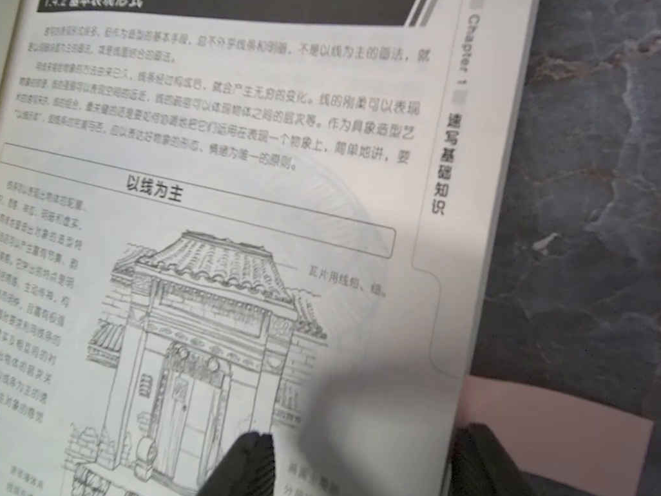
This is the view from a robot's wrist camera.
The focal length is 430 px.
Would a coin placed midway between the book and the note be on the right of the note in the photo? no
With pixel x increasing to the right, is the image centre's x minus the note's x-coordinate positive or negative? negative
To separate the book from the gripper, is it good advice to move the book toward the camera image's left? yes
